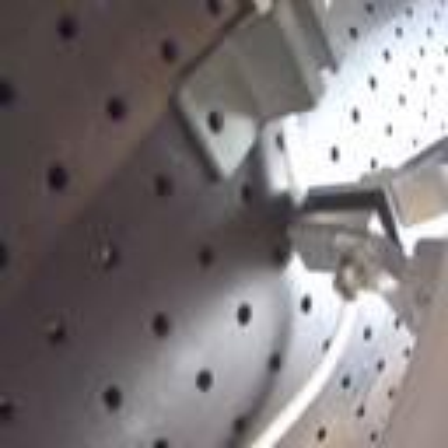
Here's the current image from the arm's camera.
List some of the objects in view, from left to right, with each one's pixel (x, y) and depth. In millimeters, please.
perforated metal panel: [148, 299], 116 mm
gray metal bracket: [267, 68], 123 mm
white cable: [299, 173], 146 mm

